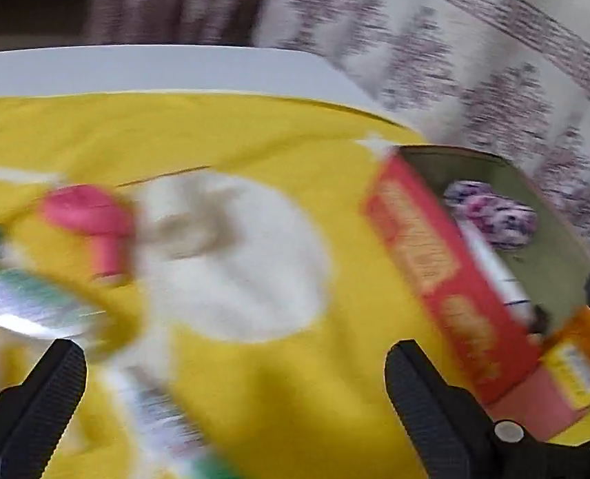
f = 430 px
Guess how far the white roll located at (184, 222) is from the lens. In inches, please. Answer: 9.5 in
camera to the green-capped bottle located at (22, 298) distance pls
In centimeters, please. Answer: 17.5 cm
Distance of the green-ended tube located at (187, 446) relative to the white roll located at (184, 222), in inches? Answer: 5.0 in
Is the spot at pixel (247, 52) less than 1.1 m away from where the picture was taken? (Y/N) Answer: Y
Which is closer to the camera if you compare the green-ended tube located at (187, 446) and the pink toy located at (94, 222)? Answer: the green-ended tube
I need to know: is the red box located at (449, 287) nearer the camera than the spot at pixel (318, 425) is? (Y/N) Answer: N
